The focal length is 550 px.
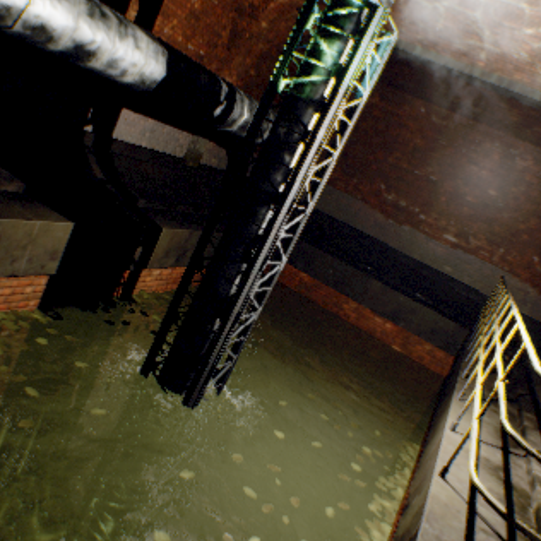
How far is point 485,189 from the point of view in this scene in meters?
14.4

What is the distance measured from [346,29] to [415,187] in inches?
398

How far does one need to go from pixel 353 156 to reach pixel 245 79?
4.23 metres

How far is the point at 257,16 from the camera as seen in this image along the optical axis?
10.8 m

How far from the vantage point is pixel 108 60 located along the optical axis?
16.9 ft

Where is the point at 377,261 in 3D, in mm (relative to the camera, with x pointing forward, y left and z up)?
(14814, -2814, 233)

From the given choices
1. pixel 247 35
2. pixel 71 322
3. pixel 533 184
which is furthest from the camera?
pixel 533 184

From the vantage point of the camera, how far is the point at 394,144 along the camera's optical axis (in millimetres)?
15157

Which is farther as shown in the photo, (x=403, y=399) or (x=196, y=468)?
(x=403, y=399)

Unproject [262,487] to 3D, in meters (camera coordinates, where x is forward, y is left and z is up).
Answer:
(12.27, 0.20, -4.90)

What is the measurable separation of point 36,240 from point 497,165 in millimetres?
11972

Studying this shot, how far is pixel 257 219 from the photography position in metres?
5.80

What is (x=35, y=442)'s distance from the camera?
8106mm

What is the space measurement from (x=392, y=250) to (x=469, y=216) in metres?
2.12

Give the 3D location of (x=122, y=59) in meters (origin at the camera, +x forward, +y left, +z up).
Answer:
(5.26, 1.44, 2.03)

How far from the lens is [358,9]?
5.23 metres

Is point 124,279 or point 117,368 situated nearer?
point 124,279

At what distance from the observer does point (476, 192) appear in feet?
47.4

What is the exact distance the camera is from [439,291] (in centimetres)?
1434

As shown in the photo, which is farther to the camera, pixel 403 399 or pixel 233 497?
pixel 403 399

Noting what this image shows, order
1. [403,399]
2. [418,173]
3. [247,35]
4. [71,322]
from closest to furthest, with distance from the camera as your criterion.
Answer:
[71,322]
[247,35]
[403,399]
[418,173]

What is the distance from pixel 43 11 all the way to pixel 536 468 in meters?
6.04

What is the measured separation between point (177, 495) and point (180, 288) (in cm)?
622
